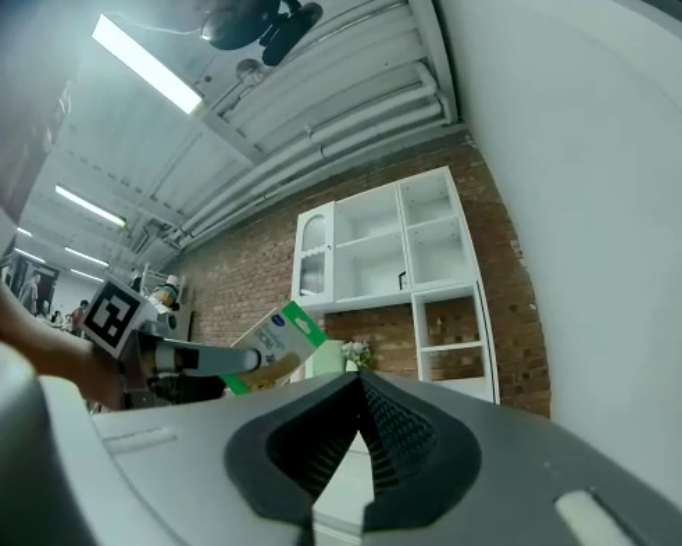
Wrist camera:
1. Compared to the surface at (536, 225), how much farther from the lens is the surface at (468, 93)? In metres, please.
0.27
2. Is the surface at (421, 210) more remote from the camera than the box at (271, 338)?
yes
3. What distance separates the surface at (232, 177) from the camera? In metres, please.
2.34
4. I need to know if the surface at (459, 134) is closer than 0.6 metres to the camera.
no
